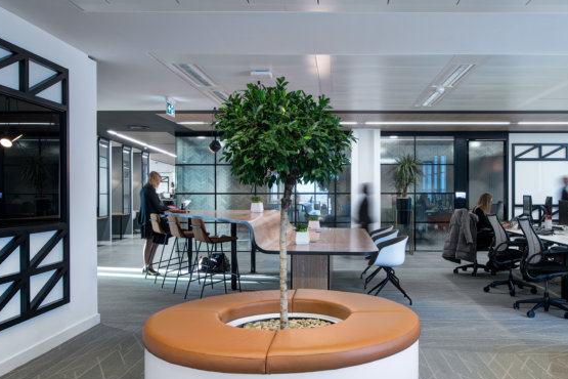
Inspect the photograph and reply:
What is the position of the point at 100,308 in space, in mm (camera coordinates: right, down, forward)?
(-2167, 1445, 5410)

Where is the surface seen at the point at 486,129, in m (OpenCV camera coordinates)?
(5.11, -1.51, 10.12)

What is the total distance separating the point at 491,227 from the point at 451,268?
1.63 metres

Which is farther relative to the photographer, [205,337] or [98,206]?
[98,206]

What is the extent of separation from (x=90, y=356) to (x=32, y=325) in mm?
566

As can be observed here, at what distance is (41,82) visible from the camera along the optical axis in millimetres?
4054

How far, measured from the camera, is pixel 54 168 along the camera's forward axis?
4.10 meters

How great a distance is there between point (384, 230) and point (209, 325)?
4.34 meters

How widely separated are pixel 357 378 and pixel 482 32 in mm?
3298

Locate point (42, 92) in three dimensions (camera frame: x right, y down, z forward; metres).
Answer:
(-2.08, -0.84, 4.06)

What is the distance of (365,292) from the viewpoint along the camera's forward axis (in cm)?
568

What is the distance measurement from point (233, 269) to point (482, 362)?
3.95 metres

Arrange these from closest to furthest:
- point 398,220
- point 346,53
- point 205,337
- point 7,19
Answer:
1. point 205,337
2. point 7,19
3. point 346,53
4. point 398,220

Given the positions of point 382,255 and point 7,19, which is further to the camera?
point 382,255

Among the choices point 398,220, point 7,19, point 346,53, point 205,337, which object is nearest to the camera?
point 205,337

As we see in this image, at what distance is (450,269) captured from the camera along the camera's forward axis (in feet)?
24.8

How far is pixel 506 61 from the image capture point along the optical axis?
183 inches

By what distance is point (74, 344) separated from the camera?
4.15 metres

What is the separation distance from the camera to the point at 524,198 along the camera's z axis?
808 cm

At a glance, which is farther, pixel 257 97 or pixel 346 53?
pixel 346 53

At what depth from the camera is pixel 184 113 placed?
27.4 feet

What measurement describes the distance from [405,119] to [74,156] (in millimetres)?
6315

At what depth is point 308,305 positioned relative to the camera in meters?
3.14
